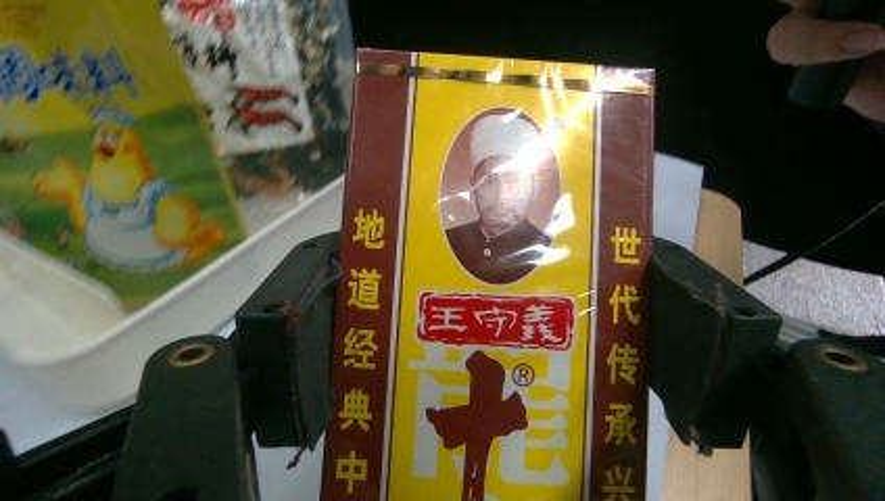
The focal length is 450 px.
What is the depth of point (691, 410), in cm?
6.5
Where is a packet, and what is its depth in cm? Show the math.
Location: (485, 303)
Opposite edges: (343, 274), (646, 284)
Apparent span = √((646 − 343)² + (284 − 274)²) = 303 px
True span ≈ 5.0 cm
Depth = focal length × true span ÷ apparent span = 450 × 5.0 ÷ 303 = 7.4 cm
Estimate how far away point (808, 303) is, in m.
1.202
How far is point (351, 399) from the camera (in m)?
0.072
